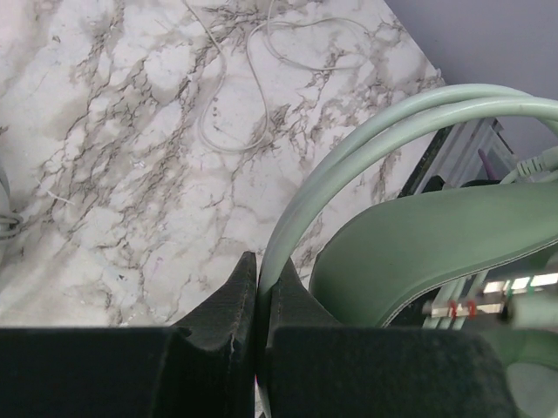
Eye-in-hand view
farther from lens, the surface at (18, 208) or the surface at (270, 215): surface at (270, 215)
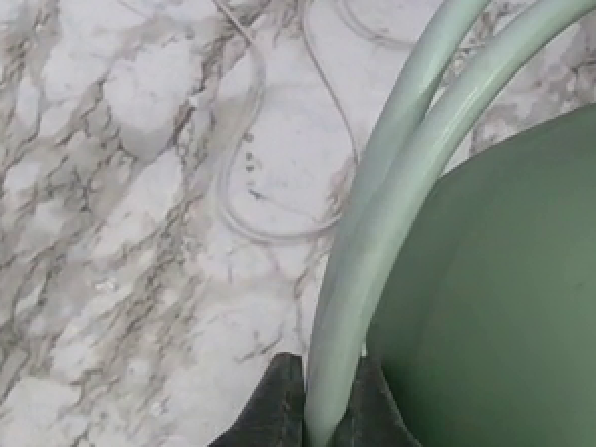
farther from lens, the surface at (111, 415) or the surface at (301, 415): surface at (111, 415)
